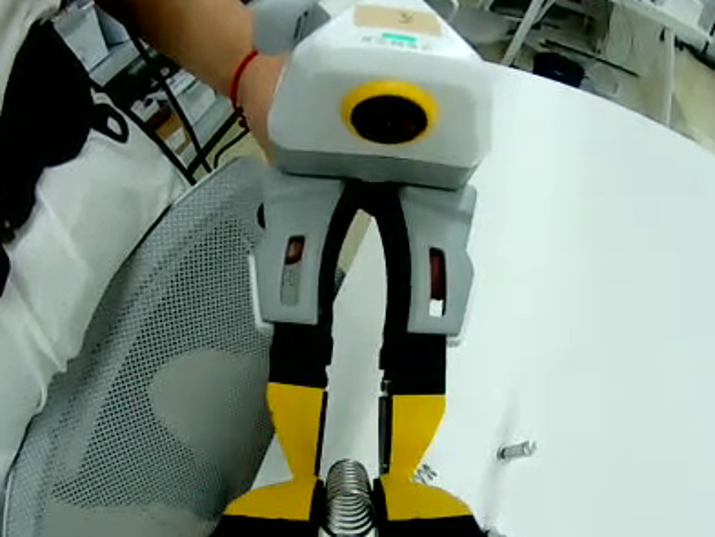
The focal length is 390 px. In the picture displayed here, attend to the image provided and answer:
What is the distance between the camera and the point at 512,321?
347 mm

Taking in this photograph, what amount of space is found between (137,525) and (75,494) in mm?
67

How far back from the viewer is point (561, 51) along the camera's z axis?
2044 mm

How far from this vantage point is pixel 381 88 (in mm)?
96

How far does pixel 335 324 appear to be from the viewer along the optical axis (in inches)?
14.11

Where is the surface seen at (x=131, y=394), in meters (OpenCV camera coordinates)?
(-0.176, 0.095, 0.250)

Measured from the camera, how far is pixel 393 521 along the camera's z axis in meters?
0.07

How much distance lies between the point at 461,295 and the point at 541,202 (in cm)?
34.6

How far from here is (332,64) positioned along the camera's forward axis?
9.3 cm

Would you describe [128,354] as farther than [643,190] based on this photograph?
No

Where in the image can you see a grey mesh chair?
(126, 432)

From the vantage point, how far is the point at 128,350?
24.9cm

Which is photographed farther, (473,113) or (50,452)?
(50,452)

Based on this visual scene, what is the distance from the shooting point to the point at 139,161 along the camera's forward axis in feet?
0.75

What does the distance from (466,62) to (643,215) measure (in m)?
0.47

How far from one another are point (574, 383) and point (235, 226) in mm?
338

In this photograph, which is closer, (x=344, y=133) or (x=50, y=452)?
(x=344, y=133)

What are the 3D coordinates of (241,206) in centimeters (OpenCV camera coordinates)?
(-9.5, -5.2, 30.1)
